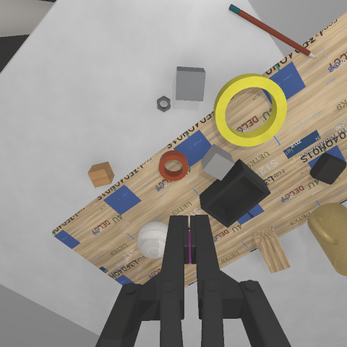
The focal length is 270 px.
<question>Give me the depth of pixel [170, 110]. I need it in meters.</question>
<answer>0.413 meters or so.</answer>
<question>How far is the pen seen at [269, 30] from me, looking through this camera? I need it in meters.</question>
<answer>0.349 meters, roughly.</answer>
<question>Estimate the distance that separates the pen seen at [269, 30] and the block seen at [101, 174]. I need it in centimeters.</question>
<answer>Straight line: 32.1 centimeters.</answer>
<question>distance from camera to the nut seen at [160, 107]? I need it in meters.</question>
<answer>Roughly 0.403 meters.</answer>
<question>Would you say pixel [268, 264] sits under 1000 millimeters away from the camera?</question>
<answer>yes</answer>
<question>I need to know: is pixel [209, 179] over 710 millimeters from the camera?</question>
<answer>no</answer>
